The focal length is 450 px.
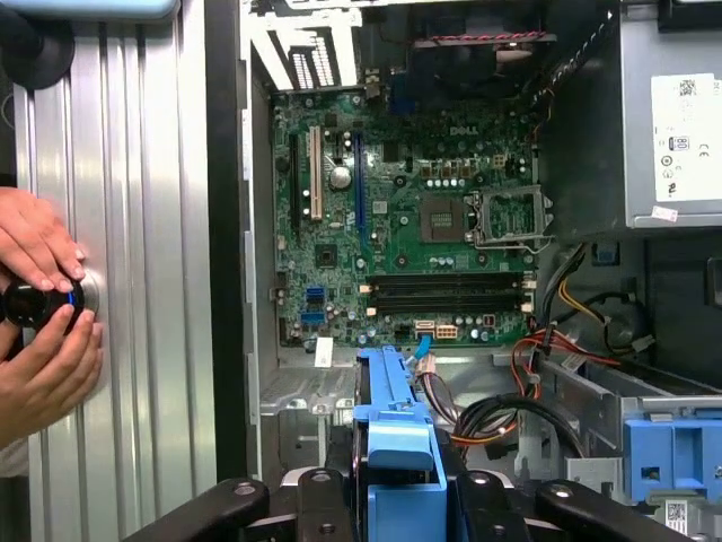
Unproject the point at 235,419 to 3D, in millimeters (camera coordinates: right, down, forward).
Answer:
(-77, 87, 271)

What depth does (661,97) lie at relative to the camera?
0.273 m

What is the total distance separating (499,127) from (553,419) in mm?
261

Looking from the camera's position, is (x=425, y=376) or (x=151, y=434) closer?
(x=425, y=376)

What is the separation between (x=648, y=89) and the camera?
0.898ft

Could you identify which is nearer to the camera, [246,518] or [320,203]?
[246,518]

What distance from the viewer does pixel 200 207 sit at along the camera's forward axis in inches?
17.64

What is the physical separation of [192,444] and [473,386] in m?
0.288

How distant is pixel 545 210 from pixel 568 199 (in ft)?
0.113

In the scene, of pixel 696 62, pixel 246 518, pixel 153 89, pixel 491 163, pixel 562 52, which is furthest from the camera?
pixel 153 89

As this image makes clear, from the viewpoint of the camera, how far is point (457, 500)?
10.5 centimetres

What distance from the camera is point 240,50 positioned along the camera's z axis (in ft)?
0.902

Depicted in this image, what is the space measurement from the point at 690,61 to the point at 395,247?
0.250 meters

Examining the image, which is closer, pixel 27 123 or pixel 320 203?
pixel 320 203

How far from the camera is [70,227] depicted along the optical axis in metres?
0.454

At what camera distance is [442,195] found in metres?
0.418

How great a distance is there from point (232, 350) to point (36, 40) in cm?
40.4

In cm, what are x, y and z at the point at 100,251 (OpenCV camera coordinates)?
(-26.6, -2.6, 45.2)

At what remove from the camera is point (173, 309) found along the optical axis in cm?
45.0

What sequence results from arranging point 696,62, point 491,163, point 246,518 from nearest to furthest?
point 246,518
point 696,62
point 491,163

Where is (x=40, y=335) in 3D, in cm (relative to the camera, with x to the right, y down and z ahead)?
(-29.3, 5.4, 40.3)

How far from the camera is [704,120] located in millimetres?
272

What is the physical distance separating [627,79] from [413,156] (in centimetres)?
18.6
